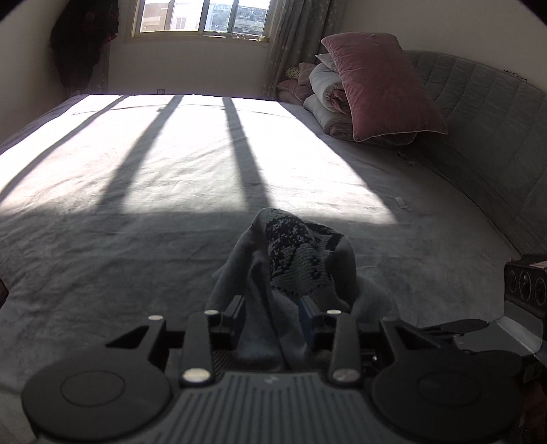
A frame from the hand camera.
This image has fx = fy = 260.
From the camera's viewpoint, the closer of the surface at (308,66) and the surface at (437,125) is the surface at (437,125).
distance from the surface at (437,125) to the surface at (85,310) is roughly 114.5 centimetres
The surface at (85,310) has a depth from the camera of 23.4 centimetres.
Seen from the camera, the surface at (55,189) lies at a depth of 39.0 centimetres.
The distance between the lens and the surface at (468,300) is 37.6 centimetres.
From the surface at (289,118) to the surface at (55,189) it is 103.4 centimetres.
